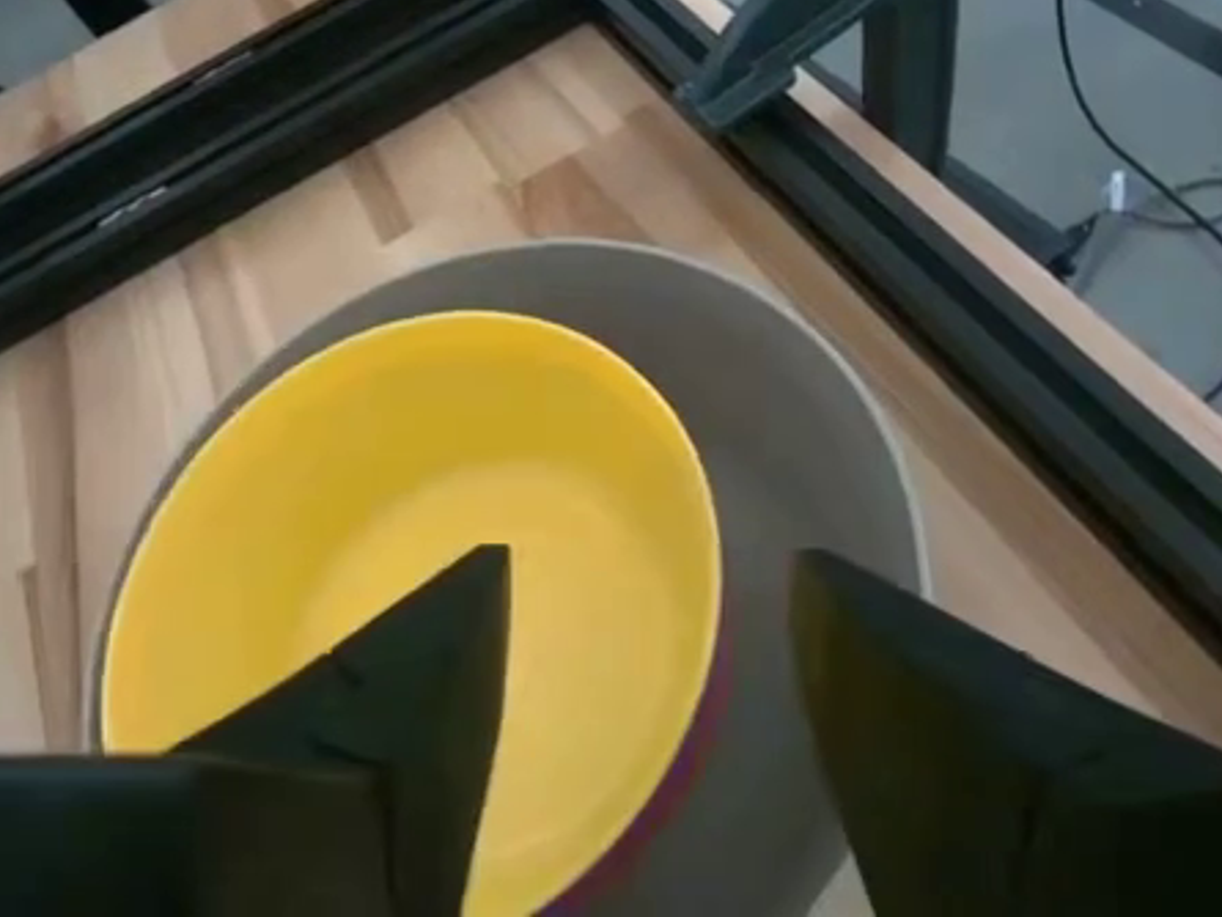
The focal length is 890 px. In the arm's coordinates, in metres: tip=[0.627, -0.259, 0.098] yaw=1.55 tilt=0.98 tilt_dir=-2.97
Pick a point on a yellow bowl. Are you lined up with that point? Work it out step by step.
Yellow bowl: pixel (465, 432)
Going straight down, the gripper lands at: (713, 673)
Offset right in the image ≈ -0.053 m
Offset up in the image ≈ 0.064 m
Image right, in the arm's axes = (cos(yaw), sin(yaw)) = (cos(1.55), sin(1.55)) = (0.021, 1.000)
Image up, in the arm's axes = (-sin(yaw), cos(yaw)) = (-1.000, 0.021)
Move = offset right × image right + offset up × image up = -0.053 × (0.021, 1.000) + 0.064 × (-1.000, 0.021) = (-0.065, -0.052) m
Goal = tip + move = (0.627, -0.259) + (-0.065, -0.052) = (0.562, -0.311) m
Distance to move = √((-0.065)² + (-0.052)²) = 0.083 m
Lined up (within 0.02 m)? 0.083 ≥ 0.02, so no
